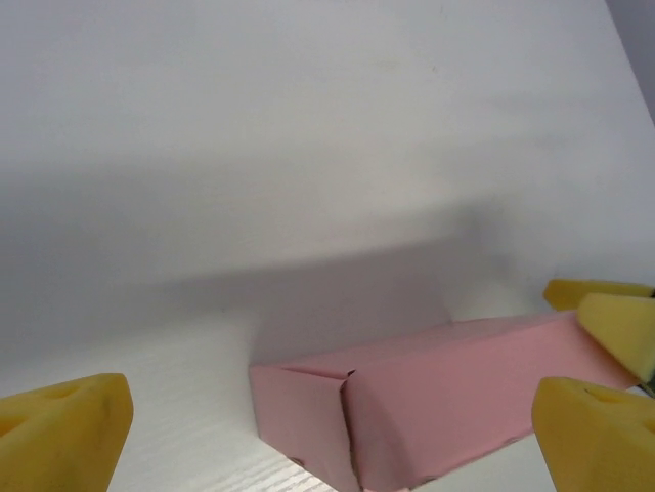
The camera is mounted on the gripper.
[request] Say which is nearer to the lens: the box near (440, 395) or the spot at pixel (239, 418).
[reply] I'd say the box near (440, 395).
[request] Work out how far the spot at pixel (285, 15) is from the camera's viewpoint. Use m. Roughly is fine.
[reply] The spot at pixel (285, 15) sits about 0.29 metres away.
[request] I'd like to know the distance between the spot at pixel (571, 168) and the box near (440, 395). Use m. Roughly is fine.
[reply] Straight line: 0.38 metres.
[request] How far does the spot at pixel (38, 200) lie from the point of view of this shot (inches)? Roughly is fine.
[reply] Roughly 8 inches from the viewpoint.
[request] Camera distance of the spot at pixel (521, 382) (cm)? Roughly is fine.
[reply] It's roughly 15 centimetres from the lens.
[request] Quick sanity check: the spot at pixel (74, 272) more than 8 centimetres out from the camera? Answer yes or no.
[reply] yes
